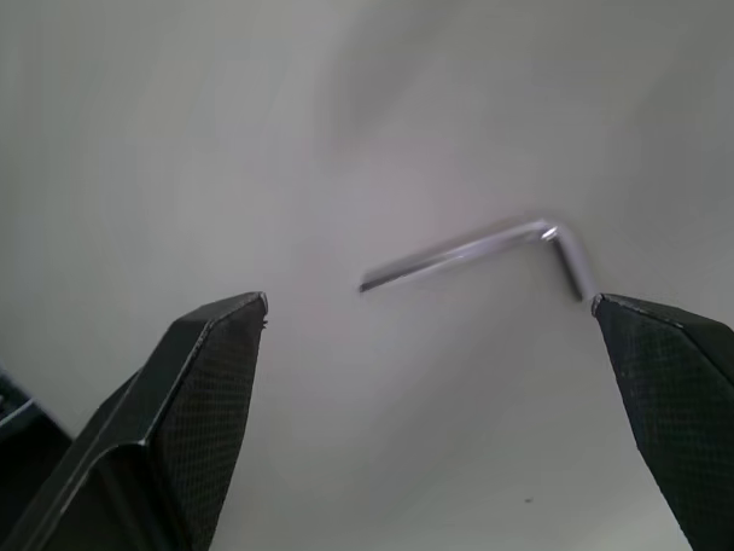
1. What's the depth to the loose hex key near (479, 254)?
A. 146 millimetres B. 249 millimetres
A
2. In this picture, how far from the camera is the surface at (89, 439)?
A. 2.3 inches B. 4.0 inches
A
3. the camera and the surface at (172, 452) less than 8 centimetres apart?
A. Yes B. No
A
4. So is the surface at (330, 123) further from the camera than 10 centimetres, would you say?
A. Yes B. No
A
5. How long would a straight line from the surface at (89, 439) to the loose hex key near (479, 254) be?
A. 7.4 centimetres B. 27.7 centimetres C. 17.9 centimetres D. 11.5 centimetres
D
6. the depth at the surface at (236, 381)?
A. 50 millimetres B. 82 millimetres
B
